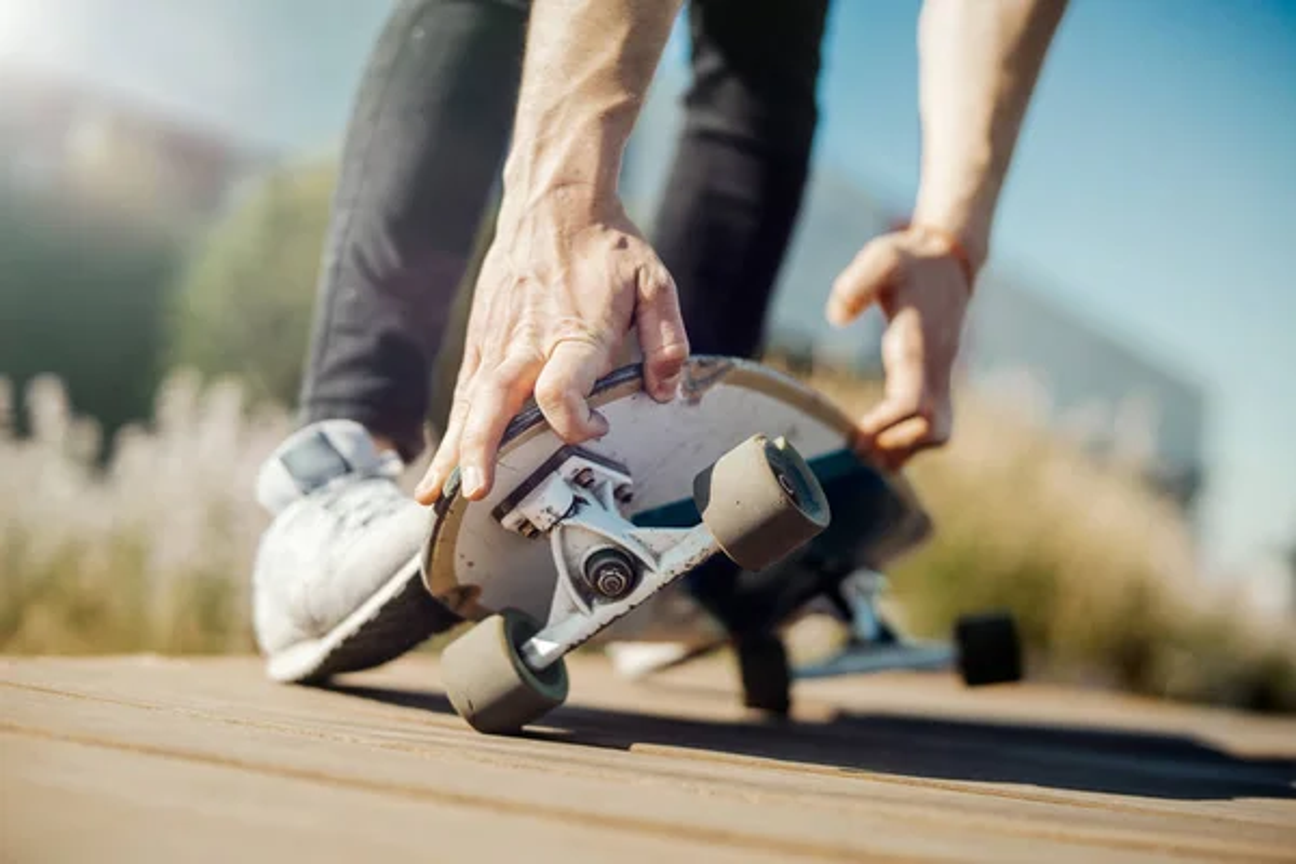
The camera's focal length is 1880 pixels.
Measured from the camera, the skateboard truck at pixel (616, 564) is 0.97 m away.
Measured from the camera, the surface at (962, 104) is 1.27 m away.
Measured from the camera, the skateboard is 0.97 m away.
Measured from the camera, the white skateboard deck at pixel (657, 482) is 1.05 m away.
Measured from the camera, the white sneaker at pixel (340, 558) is 1.08 m away.
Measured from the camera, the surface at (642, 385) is 1.00 m away.
